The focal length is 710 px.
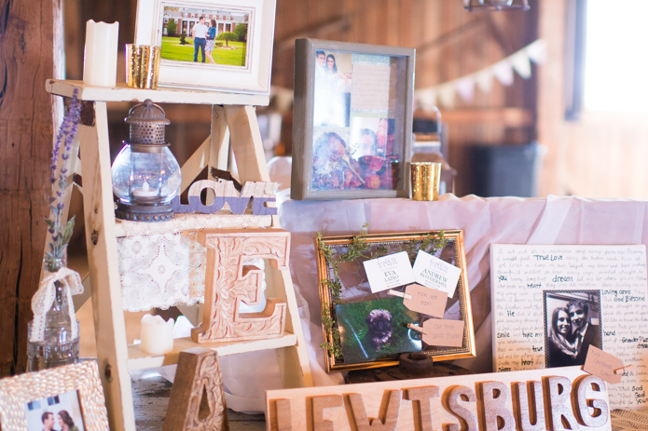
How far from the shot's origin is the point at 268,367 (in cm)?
167

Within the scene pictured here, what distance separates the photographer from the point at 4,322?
1732mm

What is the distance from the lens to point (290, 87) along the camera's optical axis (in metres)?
5.39

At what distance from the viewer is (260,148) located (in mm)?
1532

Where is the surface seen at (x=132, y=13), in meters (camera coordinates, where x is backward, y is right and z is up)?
(-5.23, -1.40, 1.48)

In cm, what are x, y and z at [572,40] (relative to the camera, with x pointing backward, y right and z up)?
(-544, 195, 138)

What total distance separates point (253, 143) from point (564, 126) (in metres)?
4.57

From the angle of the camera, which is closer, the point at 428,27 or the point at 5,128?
the point at 5,128

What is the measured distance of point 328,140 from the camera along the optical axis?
1.66m

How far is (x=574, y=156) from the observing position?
562 cm

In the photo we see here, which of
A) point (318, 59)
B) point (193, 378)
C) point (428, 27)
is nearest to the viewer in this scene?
point (193, 378)

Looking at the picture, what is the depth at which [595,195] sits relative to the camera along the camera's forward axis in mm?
5657

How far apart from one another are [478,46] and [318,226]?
429 cm

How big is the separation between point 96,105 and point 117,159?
11 centimetres

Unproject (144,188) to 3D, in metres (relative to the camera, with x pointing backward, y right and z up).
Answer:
(-1.39, -0.35, 0.05)

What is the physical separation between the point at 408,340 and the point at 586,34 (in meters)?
4.55

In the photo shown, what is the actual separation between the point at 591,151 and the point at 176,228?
4.87m

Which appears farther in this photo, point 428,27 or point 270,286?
point 428,27

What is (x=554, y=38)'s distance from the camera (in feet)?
17.7

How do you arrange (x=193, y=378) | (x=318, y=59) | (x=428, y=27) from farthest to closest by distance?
(x=428, y=27) → (x=318, y=59) → (x=193, y=378)

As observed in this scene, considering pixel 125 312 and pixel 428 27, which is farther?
pixel 428 27

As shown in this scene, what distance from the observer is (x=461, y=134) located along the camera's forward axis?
5.59 metres

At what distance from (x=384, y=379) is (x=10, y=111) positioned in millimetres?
1064
